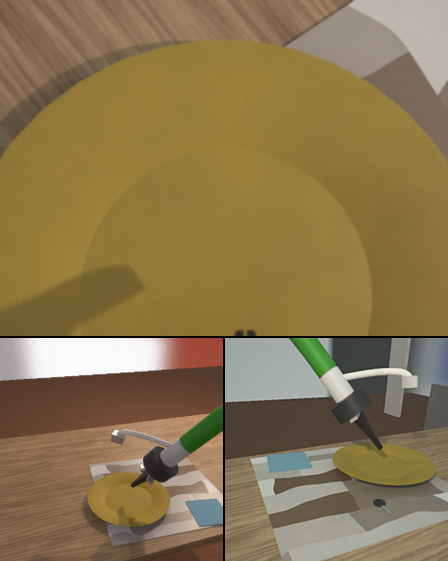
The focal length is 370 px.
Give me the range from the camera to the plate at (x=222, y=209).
17.3 centimetres
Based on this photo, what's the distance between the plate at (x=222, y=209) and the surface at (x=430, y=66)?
12.9 centimetres
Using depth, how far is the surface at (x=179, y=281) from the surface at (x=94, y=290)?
3.8 centimetres
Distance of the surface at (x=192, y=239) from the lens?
17.2 centimetres
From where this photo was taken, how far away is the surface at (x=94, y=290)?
17.1 centimetres
